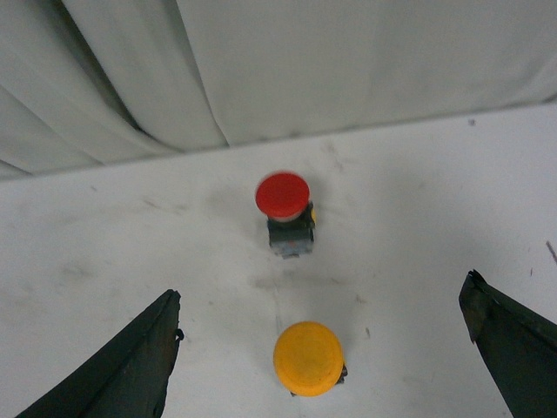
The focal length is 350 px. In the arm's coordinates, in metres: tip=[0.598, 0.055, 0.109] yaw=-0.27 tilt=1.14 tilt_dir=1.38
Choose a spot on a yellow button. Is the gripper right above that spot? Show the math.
Yellow button: pixel (309, 357)
Going straight down, the gripper lands at: (321, 365)
Gap right in the picture ≈ -0.006 m
Gap up in the picture ≈ 0.004 m
Picture right, in the arm's axes = (cos(yaw), sin(yaw)) = (cos(-0.27), sin(-0.27)) = (0.964, -0.267)
Picture up, in the arm's axes = (-sin(yaw), cos(yaw)) = (0.267, 0.964)
Move = gap right · picture right + gap up · picture up = -0.006 · (0.964, -0.267) + 0.004 · (0.267, 0.964) = (-0.005, 0.005) m
Goal = tip + move = (0.598, 0.055) + (-0.005, 0.005) = (0.593, 0.060) m
Length of the move = √((-0.005)² + 0.005²) = 0.007 m
Lined up (within 0.02 m)? 0.007 < 0.02, so yes
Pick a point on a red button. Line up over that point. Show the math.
Red button: pixel (285, 212)
Going straight down, the gripper lands at: (321, 365)
Gap right in the picture ≈ -0.020 m
Gap up in the picture ≈ 0.097 m
Picture right, in the arm's axes = (cos(yaw), sin(yaw)) = (cos(-0.27), sin(-0.27)) = (0.964, -0.267)
Picture up, in the arm's axes = (-sin(yaw), cos(yaw)) = (0.267, 0.964)
Move = gap right · picture right + gap up · picture up = -0.020 · (0.964, -0.267) + 0.097 · (0.267, 0.964) = (0.007, 0.099) m
Goal = tip + move = (0.598, 0.055) + (0.007, 0.099) = (0.605, 0.154) m
Length of the move = √(0.007² + 0.099²) = 0.099 m
Lined up already (within 0.02 m)? 0.099 ≥ 0.02, so no
